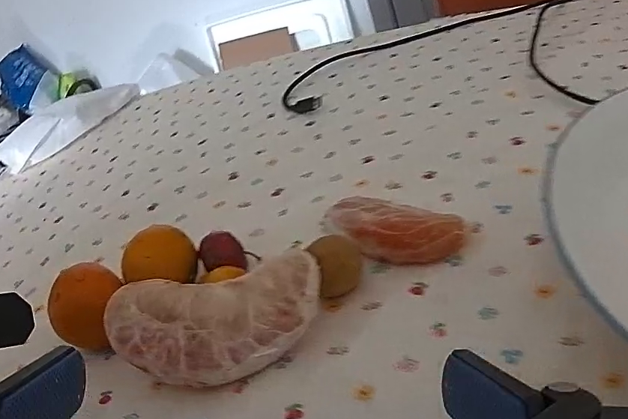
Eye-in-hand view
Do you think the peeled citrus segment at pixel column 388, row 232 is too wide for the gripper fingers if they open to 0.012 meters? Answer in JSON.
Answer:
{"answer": true}
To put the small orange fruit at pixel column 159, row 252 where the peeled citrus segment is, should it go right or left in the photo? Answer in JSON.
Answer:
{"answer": "right"}
